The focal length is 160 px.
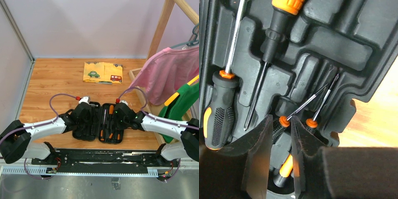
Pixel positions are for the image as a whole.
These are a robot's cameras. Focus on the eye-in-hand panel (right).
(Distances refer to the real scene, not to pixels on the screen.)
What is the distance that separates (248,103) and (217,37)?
0.07 metres

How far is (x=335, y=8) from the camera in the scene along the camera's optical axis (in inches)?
4.40

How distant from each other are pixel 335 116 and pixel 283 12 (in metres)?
0.09

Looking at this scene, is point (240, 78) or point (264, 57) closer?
point (264, 57)

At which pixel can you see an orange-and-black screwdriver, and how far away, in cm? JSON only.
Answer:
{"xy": [219, 112], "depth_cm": 16.3}

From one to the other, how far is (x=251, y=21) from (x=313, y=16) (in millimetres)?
50

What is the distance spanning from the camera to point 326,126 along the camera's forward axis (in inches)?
5.41

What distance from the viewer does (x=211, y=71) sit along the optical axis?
0.15 meters

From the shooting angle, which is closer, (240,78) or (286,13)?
(286,13)

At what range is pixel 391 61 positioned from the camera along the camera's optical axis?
10.9cm

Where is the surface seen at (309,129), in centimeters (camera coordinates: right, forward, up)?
(1.0, 15.0, -2.8)

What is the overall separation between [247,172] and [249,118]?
0.361ft

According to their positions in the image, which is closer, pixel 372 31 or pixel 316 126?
pixel 372 31

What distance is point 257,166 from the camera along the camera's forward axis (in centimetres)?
7.9

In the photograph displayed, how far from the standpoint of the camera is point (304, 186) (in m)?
0.06

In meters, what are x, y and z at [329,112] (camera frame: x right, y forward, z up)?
(0.026, 0.137, -0.011)

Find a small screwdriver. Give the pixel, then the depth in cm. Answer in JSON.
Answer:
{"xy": [311, 99], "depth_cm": 13.9}

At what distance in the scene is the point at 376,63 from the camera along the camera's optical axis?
4.57 inches

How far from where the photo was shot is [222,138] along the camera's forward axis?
0.591ft
